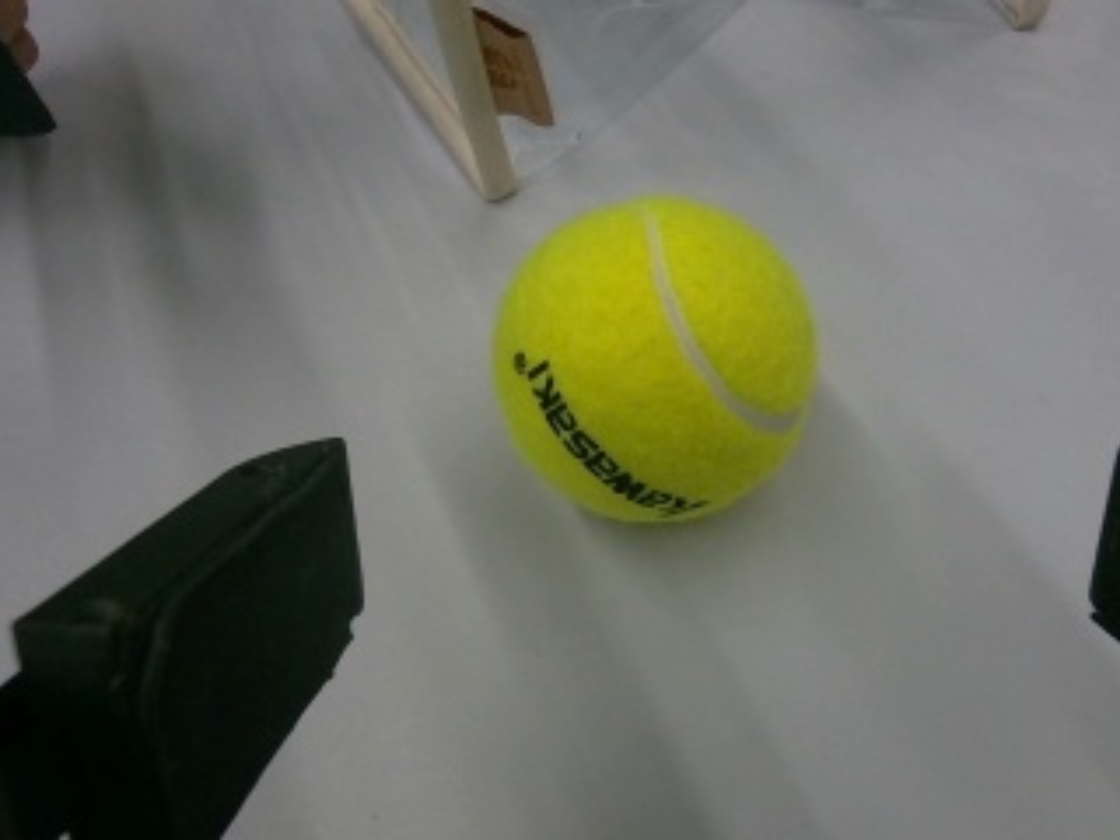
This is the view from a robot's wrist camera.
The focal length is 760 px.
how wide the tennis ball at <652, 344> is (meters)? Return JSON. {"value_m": 0.060}
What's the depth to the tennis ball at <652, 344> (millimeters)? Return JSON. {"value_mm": 129}
